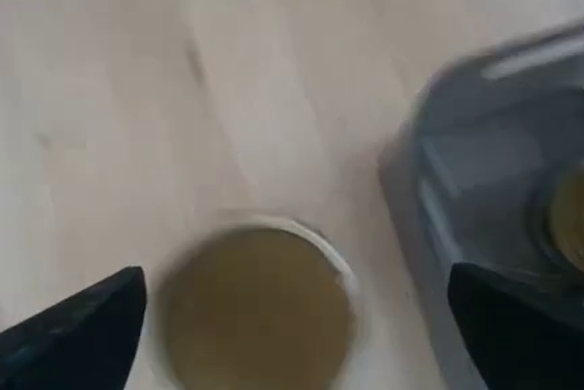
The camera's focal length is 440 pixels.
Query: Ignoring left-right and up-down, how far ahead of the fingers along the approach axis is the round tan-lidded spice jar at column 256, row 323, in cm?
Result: 9.1
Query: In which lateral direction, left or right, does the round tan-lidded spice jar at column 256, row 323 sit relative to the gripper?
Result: left
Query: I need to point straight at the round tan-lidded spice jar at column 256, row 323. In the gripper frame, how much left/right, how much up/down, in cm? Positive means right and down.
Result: -1.1, 7.6
